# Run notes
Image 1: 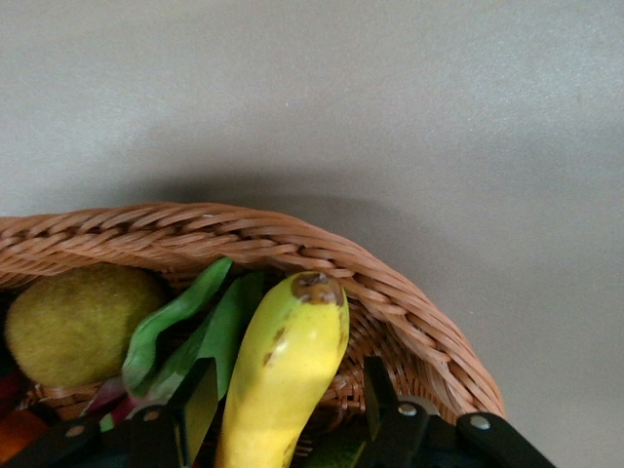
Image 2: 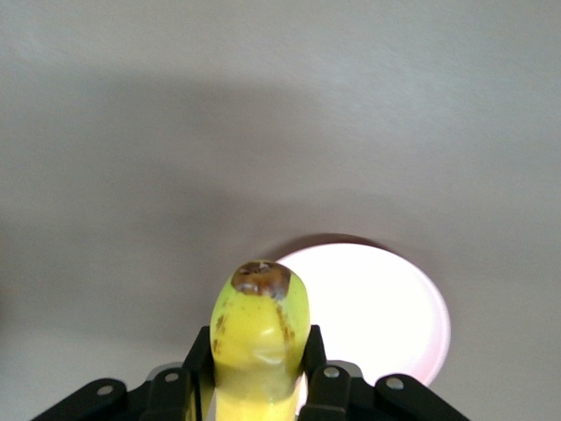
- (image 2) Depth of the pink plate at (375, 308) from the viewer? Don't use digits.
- thirty-three centimetres
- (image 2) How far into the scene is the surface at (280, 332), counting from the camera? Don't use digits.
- thirteen centimetres
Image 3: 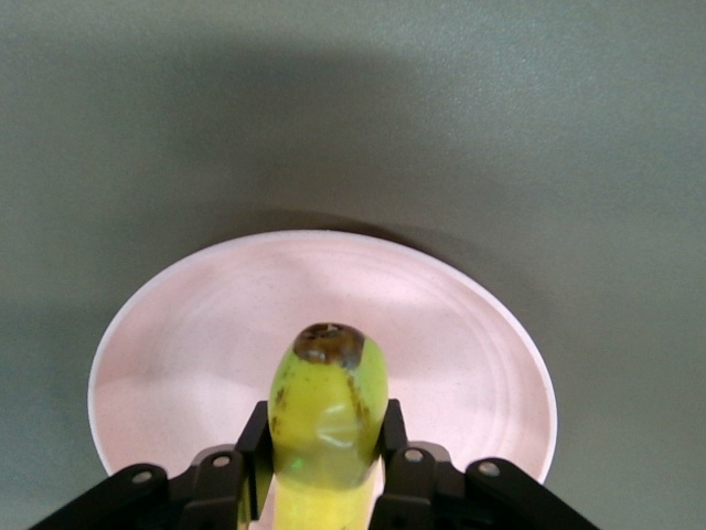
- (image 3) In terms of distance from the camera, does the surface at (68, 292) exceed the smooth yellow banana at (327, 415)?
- yes
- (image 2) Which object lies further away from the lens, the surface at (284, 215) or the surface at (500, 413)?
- the surface at (500, 413)
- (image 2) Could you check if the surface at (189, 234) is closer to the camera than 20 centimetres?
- no
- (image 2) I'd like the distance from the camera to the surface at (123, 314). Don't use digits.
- thirty-six centimetres
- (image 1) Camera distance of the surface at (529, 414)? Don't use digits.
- twenty-one centimetres
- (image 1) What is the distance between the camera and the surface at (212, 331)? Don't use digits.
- sixteen centimetres
